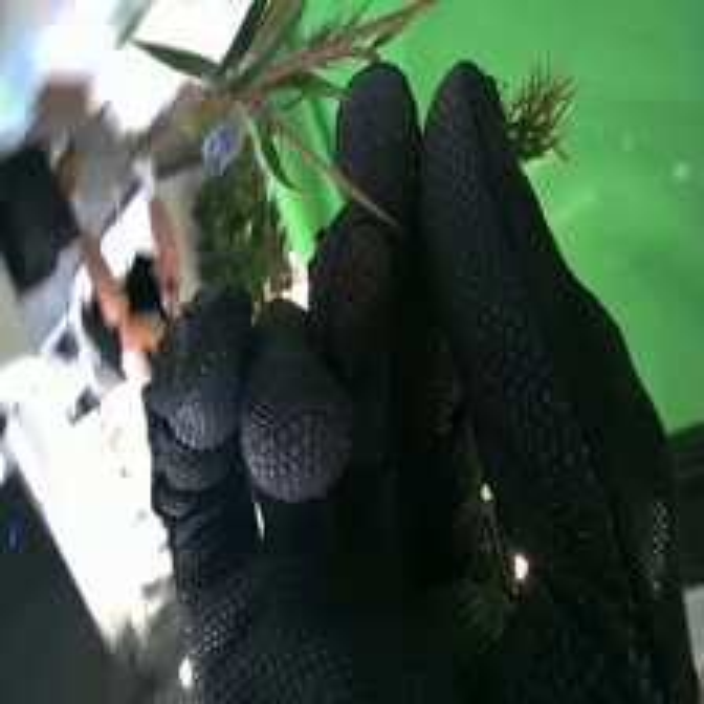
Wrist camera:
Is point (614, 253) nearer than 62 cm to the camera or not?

nope

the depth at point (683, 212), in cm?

100.1 cm

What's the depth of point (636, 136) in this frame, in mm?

988 mm

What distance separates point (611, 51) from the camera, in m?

0.955 m

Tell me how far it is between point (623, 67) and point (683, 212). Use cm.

29.6 cm

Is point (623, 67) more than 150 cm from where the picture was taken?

nope

